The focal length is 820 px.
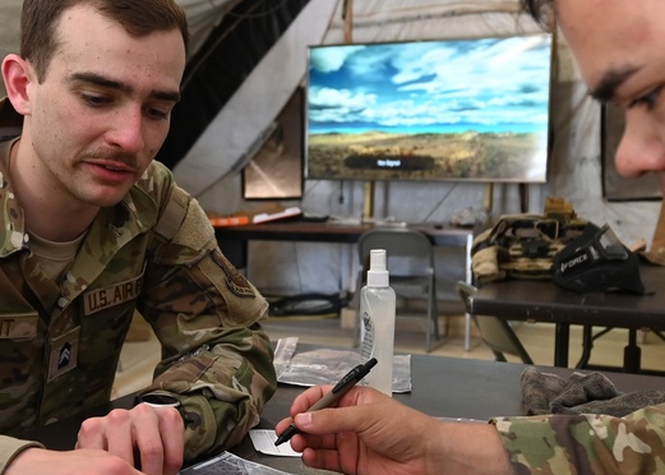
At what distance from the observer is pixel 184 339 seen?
1500 mm

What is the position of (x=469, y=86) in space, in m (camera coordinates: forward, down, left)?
(5.59, -1.03, -0.93)

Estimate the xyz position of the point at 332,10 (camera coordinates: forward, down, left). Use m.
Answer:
(6.26, -1.71, 0.00)

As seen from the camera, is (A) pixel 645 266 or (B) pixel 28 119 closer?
(B) pixel 28 119

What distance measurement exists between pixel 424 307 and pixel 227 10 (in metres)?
2.56

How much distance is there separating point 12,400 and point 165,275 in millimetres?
353

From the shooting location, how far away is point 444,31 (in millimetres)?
5908

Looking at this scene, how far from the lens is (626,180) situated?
17.8ft

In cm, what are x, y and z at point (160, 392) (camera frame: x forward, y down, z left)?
(114, 21, 24)

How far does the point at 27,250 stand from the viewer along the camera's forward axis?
1376 millimetres

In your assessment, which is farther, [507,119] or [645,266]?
[507,119]

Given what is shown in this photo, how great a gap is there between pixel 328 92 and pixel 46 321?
15.5 feet

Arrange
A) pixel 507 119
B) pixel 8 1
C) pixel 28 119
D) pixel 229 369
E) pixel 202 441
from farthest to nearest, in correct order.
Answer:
pixel 507 119, pixel 8 1, pixel 28 119, pixel 229 369, pixel 202 441

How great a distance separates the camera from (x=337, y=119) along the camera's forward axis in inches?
236

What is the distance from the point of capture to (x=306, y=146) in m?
6.10

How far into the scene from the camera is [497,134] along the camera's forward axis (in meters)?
5.56

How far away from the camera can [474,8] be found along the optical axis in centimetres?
580

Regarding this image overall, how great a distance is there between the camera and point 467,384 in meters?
1.35

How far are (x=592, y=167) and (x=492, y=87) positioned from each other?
0.90 m

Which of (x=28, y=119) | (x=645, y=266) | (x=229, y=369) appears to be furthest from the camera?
(x=645, y=266)

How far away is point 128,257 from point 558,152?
15.5 feet

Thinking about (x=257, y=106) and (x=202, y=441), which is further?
(x=257, y=106)

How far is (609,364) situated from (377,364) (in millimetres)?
3745
